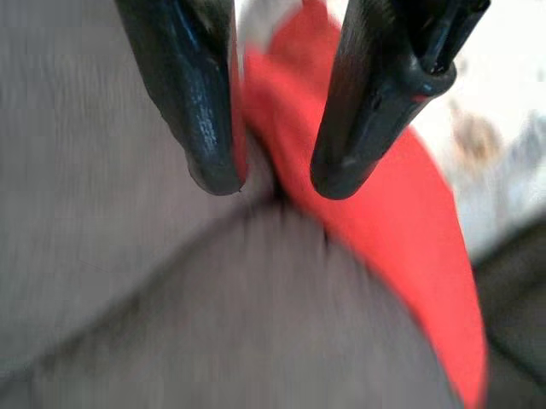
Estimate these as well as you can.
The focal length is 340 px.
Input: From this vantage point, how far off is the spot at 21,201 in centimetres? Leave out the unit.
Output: 21.5
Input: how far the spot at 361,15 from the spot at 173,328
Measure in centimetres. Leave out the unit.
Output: 22.0
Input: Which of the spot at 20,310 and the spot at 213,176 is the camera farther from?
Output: spot at 20,310
